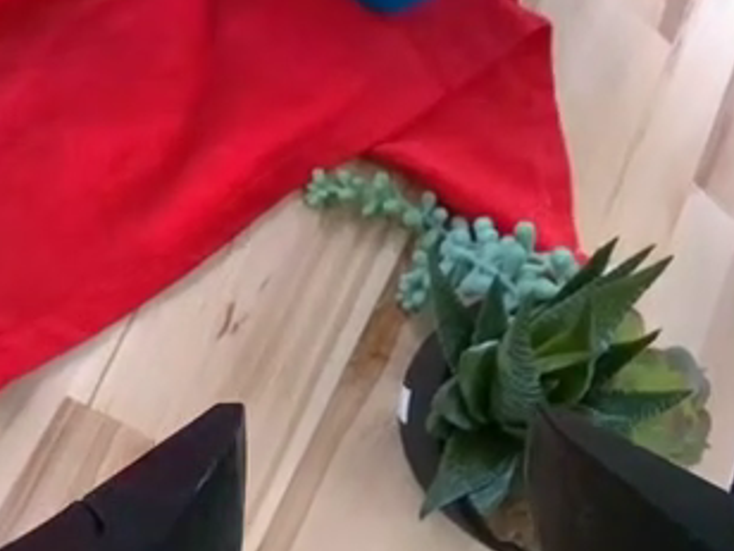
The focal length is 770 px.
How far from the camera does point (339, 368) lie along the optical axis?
0.30 metres

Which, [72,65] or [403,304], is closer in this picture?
[72,65]

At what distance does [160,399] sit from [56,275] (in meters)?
0.06

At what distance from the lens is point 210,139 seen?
0.932 feet

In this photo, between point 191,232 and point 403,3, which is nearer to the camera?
point 191,232

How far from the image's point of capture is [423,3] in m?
0.33

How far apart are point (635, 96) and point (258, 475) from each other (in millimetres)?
268

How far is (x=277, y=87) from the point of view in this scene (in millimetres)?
298

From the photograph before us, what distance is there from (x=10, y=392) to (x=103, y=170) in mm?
80

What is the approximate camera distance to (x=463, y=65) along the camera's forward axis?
1.108ft

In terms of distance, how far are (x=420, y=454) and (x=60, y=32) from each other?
0.20m

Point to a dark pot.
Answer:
(415, 432)

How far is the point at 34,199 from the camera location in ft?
0.82

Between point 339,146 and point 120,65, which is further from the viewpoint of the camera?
point 339,146

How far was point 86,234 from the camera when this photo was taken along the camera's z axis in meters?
0.26

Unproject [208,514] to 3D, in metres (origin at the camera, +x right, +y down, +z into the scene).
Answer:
(-0.017, 0.025, 0.079)

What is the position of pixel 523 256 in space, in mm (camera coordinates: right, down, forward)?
(54, -6, 273)

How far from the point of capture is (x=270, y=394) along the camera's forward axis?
28.9cm
